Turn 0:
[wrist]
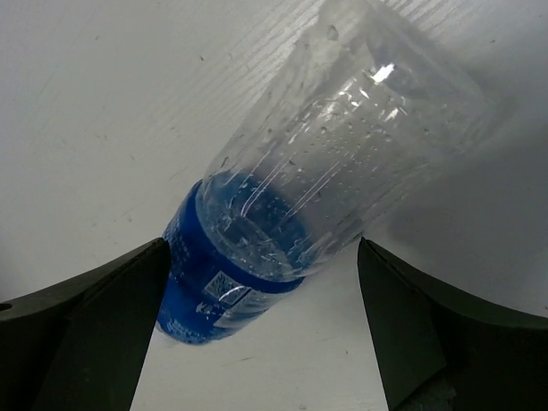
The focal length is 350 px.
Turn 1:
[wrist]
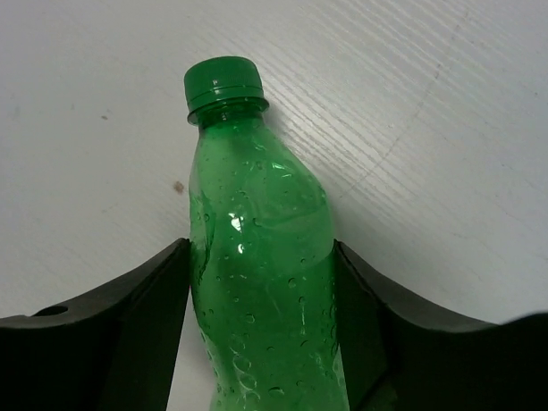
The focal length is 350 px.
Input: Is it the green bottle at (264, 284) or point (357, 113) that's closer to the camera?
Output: It looks like the green bottle at (264, 284) is nearer.
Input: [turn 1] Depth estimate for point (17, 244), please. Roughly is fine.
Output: 20 centimeters from the camera.
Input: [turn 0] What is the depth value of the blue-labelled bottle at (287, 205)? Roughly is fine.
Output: 16 centimeters or so.
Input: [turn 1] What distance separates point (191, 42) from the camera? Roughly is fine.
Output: Looks like 18 centimeters.
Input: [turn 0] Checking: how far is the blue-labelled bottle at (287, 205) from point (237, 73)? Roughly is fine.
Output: It's about 7 centimeters.
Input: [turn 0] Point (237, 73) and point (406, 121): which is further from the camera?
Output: That's point (237, 73).
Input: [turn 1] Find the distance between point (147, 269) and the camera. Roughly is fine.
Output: Roughly 11 centimeters from the viewpoint.
